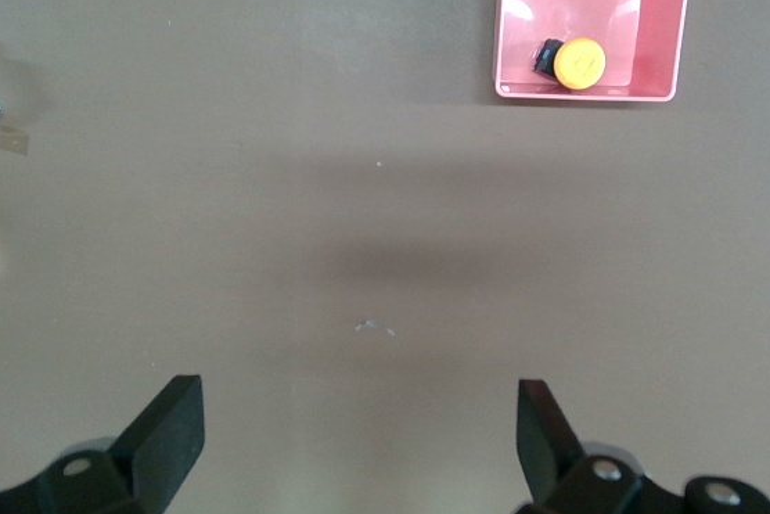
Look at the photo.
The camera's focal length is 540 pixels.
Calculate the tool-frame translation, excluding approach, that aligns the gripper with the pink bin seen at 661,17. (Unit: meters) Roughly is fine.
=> right 0.23 m, up 0.18 m
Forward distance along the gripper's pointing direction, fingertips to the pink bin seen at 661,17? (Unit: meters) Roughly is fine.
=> about 0.30 m
